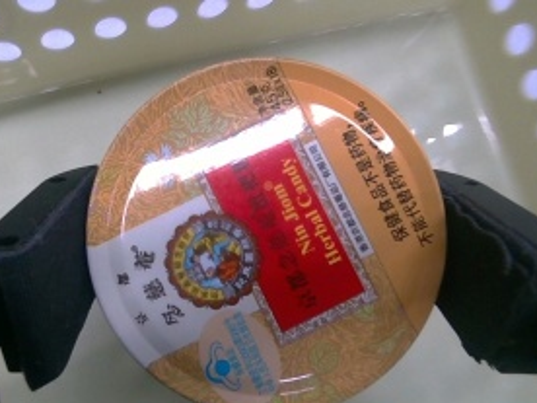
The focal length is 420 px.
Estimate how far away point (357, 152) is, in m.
0.08
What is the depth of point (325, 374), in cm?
8.0
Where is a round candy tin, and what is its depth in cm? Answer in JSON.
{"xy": [259, 234], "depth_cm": 8.2}
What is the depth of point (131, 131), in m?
0.08
